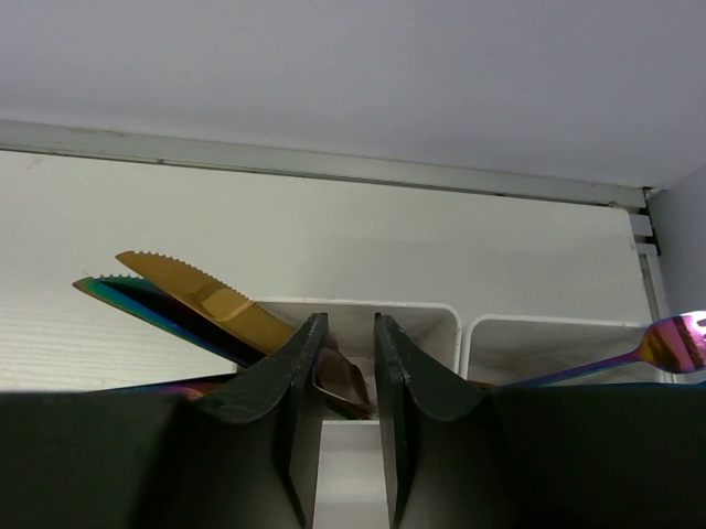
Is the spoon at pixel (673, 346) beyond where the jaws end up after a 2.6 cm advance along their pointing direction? No.
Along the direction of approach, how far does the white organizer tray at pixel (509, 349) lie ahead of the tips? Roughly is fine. About 4 cm along the axis.
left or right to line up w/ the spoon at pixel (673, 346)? Right, that's it.
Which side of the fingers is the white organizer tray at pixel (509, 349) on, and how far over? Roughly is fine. It's 9 cm to the right.
